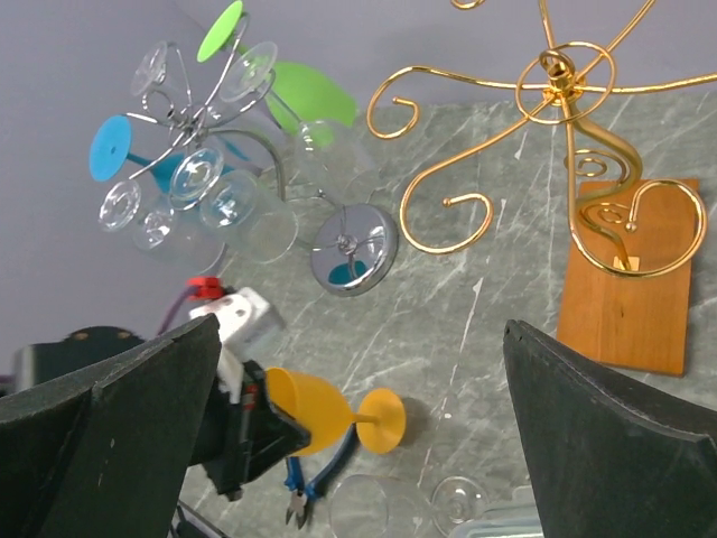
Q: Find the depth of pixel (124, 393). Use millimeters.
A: 97
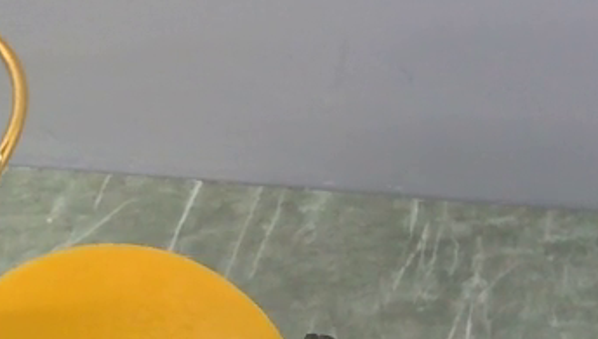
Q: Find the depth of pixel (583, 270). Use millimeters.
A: 591
